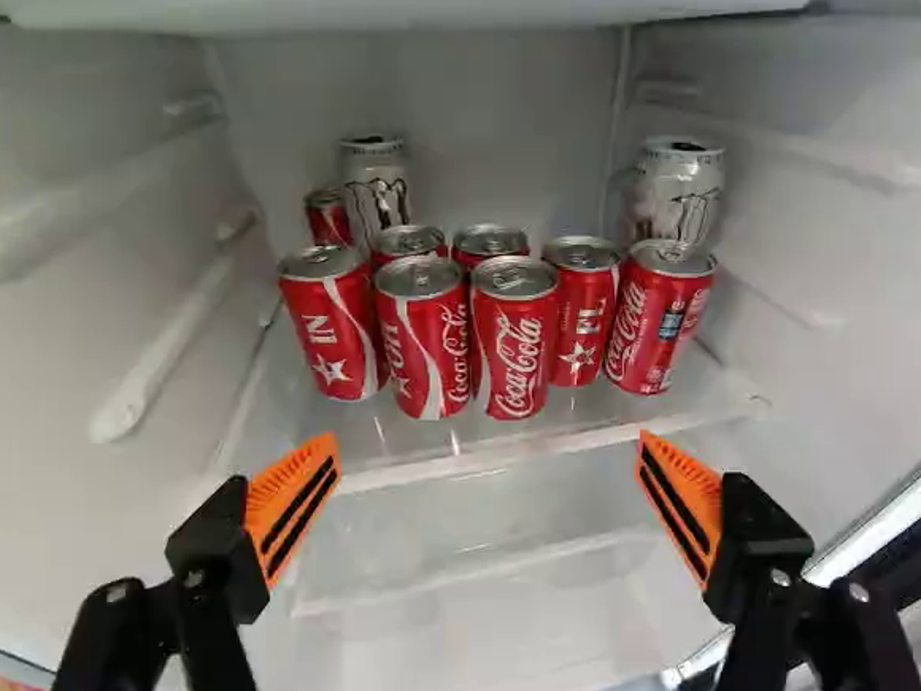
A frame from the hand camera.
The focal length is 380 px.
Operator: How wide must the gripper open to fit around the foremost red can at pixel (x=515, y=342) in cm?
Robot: About 4.8 centimeters
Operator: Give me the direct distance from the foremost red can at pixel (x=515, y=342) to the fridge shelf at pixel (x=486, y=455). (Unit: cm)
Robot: About 8.1 centimeters
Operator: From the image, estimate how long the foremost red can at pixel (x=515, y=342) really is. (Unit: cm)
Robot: About 11.2 centimeters
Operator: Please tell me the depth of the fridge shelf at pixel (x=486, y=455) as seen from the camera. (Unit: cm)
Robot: About 25.3 centimeters
